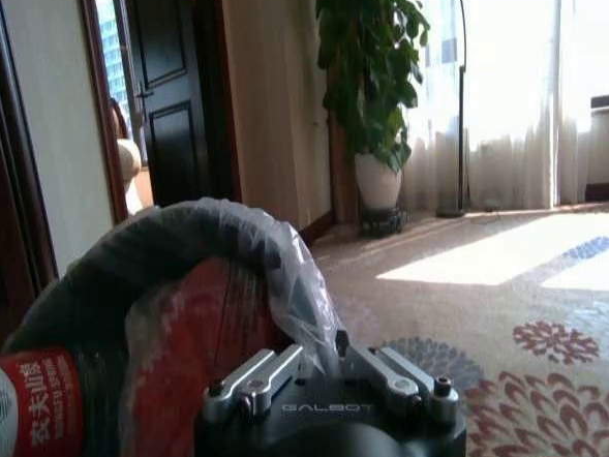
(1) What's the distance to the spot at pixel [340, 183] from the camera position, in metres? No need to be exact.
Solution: around 2.7 m
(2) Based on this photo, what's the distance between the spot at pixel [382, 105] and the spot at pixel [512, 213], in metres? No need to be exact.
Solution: around 1.1 m
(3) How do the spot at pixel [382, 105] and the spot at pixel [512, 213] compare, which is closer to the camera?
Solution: the spot at pixel [382, 105]
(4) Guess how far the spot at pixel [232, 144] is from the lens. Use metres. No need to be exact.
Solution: around 2.2 m
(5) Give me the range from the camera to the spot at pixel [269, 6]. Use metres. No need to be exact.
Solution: around 2.1 m
